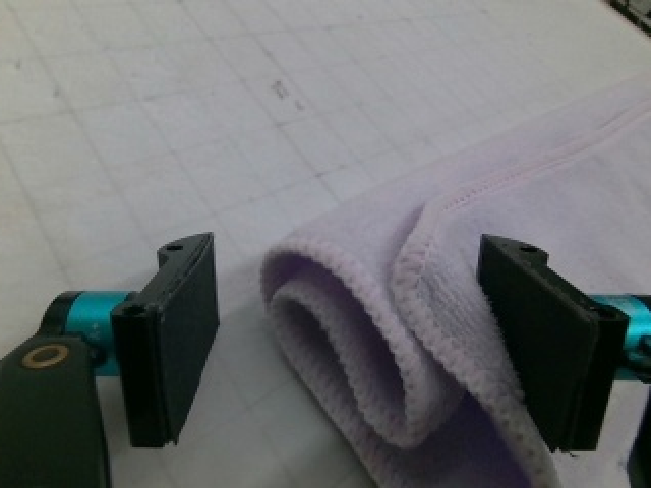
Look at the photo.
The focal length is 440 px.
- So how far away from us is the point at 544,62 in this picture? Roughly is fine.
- 27 centimetres.
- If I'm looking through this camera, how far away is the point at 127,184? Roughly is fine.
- 12 centimetres.
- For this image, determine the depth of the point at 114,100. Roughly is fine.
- 13 centimetres.
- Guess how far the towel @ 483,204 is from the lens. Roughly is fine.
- 17 centimetres.
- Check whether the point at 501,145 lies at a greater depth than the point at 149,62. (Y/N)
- Y.
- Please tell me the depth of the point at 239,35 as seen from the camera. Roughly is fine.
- 17 centimetres.
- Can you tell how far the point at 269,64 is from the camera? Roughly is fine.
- 17 centimetres.
